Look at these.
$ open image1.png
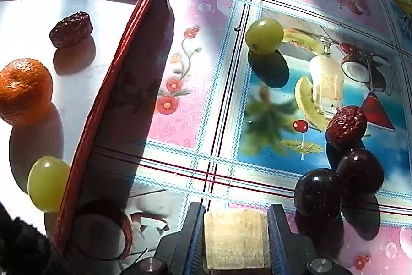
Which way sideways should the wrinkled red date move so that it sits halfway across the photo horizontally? left
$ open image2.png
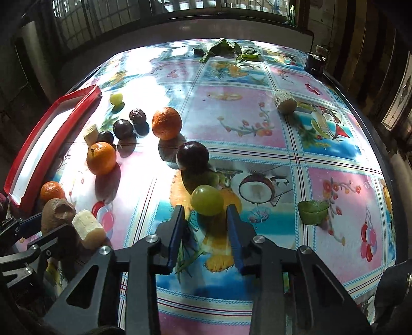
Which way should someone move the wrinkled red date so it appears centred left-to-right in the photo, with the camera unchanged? right
